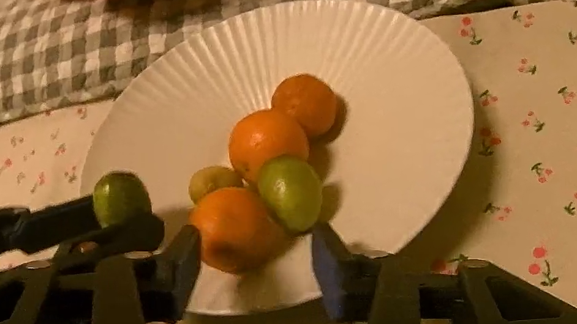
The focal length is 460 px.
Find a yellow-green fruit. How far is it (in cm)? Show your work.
Pixel: (223, 176)
Endpoints: (188, 190), (236, 172)
Apparent span = sqrt((236 - 188)^2 + (190 - 172)^2) = 51 px
True span ≈ 2.6 cm
Distance from the camera = focal length * true span / apparent span = 460 * 2.6 / 51 = 23.5 cm
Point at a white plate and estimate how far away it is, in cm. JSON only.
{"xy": [397, 156], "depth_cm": 21.1}
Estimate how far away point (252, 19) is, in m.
0.307
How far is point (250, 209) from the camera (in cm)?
18.5
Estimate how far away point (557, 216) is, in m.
0.176
